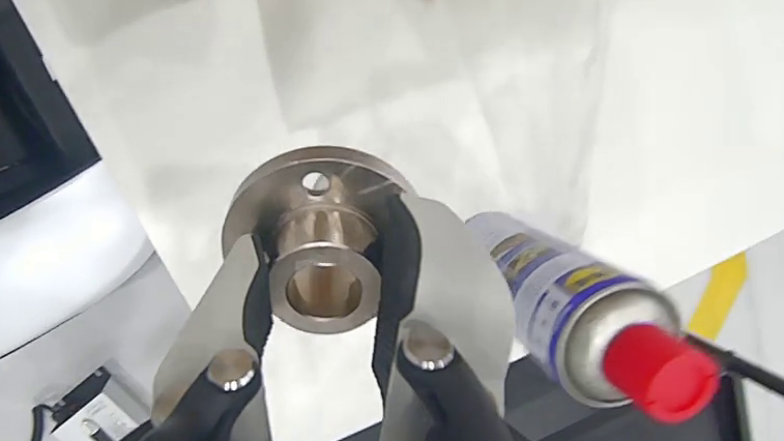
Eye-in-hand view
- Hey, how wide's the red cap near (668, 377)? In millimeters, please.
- I'd say 44 mm.
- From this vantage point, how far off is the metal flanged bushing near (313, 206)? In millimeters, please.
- Approximately 125 mm.
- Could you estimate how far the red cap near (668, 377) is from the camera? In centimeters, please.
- 19.1 cm from the camera.
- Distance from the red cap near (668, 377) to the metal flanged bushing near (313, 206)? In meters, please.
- Just about 0.165 m.
